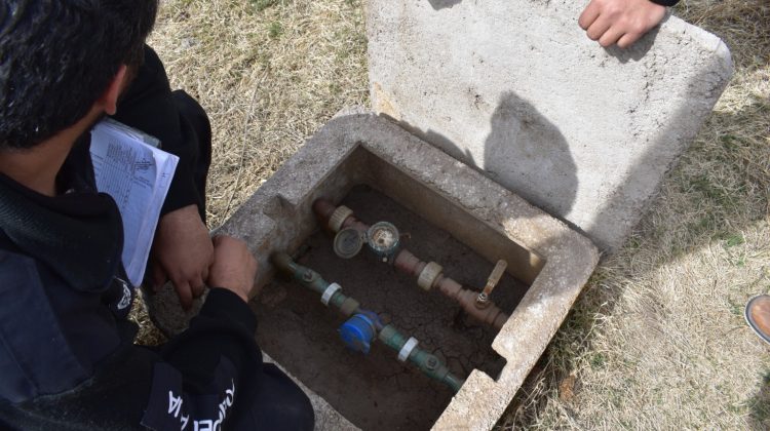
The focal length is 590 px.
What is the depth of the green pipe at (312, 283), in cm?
215.6
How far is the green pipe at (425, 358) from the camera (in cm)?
199.2
